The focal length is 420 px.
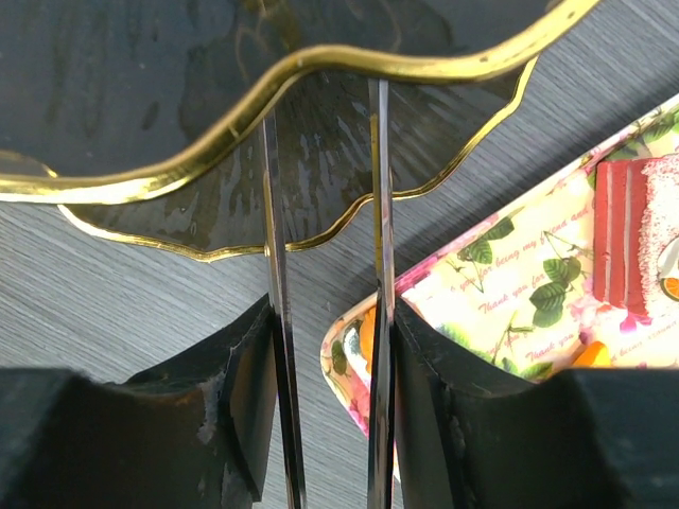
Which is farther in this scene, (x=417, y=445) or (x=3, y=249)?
(x=3, y=249)

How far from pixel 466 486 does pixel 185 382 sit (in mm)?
49

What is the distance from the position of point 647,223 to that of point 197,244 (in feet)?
0.569

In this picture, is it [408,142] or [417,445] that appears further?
[408,142]

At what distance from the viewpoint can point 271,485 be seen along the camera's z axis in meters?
0.213

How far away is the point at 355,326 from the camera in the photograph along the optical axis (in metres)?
0.194

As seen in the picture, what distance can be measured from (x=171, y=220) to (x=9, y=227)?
0.091 meters

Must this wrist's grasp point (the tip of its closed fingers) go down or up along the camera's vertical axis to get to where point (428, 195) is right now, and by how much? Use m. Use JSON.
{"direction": "up", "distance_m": 0.045}

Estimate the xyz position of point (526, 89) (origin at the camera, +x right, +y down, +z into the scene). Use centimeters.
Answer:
(8.3, -7.3, 18.4)

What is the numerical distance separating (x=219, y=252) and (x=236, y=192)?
24 millimetres

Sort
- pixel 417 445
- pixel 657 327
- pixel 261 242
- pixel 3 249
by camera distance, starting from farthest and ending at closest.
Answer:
pixel 657 327 → pixel 3 249 → pixel 261 242 → pixel 417 445

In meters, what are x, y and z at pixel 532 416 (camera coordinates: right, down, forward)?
(0.020, 0.017, 0.043)

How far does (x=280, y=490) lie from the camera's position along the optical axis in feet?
0.702

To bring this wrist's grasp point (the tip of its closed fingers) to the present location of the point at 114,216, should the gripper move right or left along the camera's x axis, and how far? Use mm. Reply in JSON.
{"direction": "left", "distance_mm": 77}

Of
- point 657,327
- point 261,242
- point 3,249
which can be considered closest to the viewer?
point 261,242

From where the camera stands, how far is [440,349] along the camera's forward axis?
0.307ft

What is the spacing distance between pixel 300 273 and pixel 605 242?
13.9 cm

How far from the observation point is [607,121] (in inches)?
7.43

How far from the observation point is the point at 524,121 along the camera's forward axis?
7.33 inches

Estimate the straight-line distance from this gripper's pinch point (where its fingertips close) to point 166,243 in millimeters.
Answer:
64

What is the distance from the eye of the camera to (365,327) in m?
0.186

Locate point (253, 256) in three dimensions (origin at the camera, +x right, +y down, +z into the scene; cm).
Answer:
(-4.0, 0.1, 19.0)

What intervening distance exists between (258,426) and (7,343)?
0.514 ft

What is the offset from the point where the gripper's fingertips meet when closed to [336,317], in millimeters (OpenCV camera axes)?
(1, 12, 49)

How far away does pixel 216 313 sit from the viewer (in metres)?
0.194

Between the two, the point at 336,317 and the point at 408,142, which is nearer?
the point at 408,142

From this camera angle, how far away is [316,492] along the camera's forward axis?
0.216 metres
